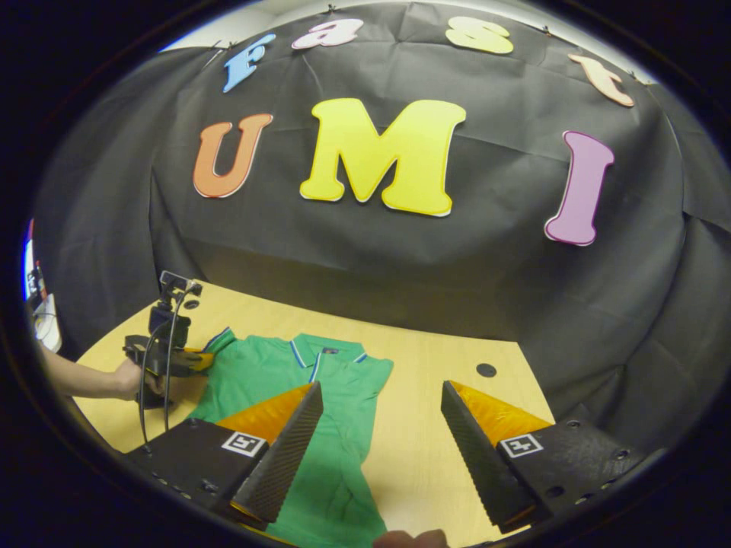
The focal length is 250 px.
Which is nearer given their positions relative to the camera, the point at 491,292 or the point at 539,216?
the point at 539,216

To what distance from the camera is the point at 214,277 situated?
2.330ft

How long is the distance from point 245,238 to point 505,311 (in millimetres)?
716

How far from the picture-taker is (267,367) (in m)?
0.43

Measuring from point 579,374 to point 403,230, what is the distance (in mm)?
763

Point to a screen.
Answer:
[38, 297]

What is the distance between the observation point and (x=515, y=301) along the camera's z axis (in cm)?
51.5

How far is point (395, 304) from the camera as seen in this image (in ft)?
1.96

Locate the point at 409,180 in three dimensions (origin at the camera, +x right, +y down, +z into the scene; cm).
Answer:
(8.6, -21.7, 46.0)

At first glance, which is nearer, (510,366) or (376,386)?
(376,386)

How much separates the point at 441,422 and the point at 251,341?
445 millimetres

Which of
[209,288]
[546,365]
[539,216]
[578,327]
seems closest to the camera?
[539,216]

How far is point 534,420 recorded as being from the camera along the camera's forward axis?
0.07 metres

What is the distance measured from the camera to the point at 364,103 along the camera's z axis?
428 mm

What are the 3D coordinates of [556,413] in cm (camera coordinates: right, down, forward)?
(69.9, 59.5, 54.7)

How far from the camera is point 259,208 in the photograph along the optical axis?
0.56m

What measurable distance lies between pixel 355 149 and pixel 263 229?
315mm

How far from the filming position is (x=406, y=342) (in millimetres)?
589
